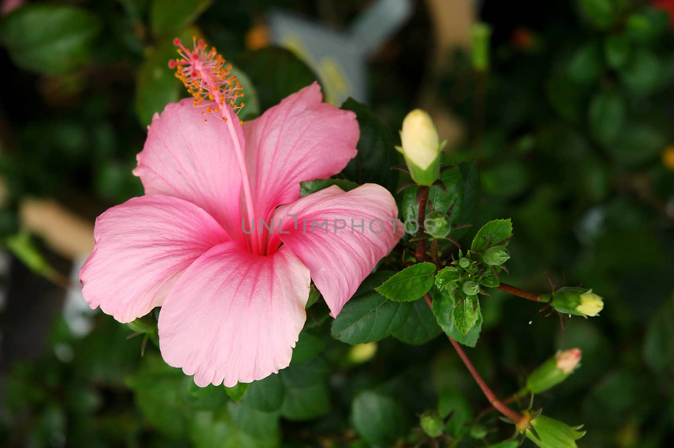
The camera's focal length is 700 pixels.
Tell me how wide the pink petal @ (234, 315) is. Use a full sentence. The estimated width of the pink petal @ (234, 315) is 6.3 centimeters.
How much distance separates the camera from the pink petal @ (234, 315)? Use a full sentence. Measured from the camera, the pink petal @ (234, 315) is 26.1 centimeters away.
To pick up the reddish stem @ (479, 379), how wide is it across? Use a full sentence. In reality, the reddish stem @ (479, 379) is 0.3 centimeters wide.
The reddish stem @ (479, 379) length? Use a full sentence. The overall length of the reddish stem @ (479, 379) works out to 6.7 centimeters.
